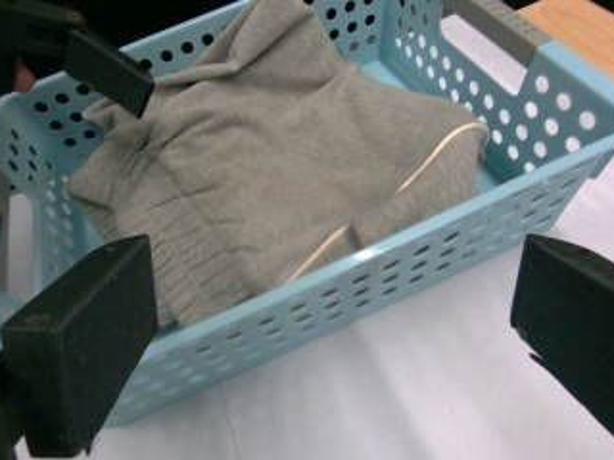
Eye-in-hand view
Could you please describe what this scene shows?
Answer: A light blue plastic basket with round holes sits on a white surface, holding a crumpled grey fabric item with a gathered edge and a pale cord. Dark gripper parts are visible at the edges of the photo.
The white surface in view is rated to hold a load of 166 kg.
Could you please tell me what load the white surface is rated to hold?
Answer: The white surface is rated to hold 166 kg.
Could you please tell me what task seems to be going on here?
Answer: A gripper seems to be handling a grey fabric item in a basket, either putting it in or taking it out.
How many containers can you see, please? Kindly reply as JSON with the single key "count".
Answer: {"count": 1}
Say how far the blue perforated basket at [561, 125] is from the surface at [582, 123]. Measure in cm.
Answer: about 1.2 cm
